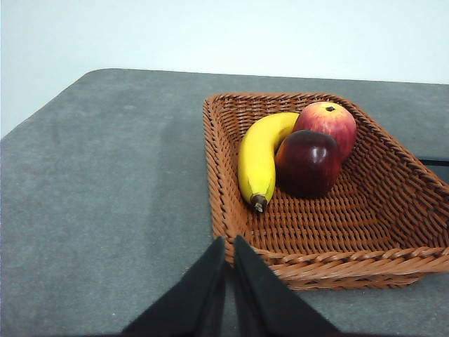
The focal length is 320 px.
Prompt: Does a leftward nudge carry the apple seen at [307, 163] away from the centre or toward the centre of the image?
Response: Toward the centre.

Prompt: Suppose a robot must pull the apple, not push it, so it lines up with the image centre. Which side of the apple should the gripper hold, left or right?
Response: Left.

Prompt: Suppose a fan blew on the wicker basket seen at [376, 233] from the side that faces the centre of the picture. Which way would it get pushed, right or left?
Response: Right.

